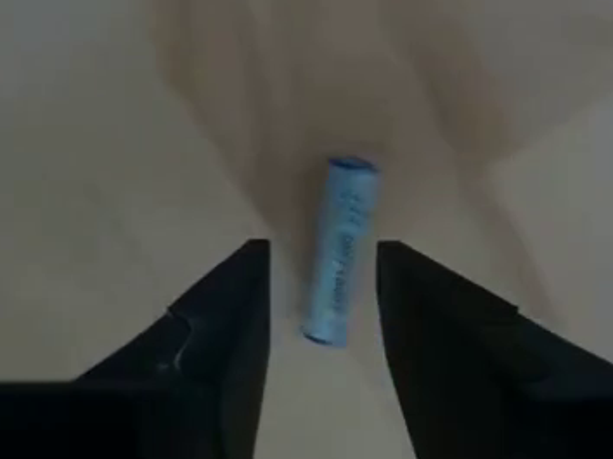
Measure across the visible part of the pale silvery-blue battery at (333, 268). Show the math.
True size ≈ 4.6 cm
Endpoints: (318, 342), (358, 157)
Apparent size = sqrt((358 - 318)^2 + (342 - 157)^2) = 189 px
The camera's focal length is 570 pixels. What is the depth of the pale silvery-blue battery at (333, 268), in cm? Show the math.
Depth = focal length * true size / apparent size = 570 * 4.6 / 189 = 13.9 cm
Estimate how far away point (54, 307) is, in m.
0.133
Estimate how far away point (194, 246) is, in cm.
13.1
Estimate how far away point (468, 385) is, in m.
0.066
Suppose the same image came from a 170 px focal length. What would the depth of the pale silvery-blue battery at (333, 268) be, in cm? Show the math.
Depth = focal length * true size / apparent size = 170 * 4.6 / 189 = 4.1 cm
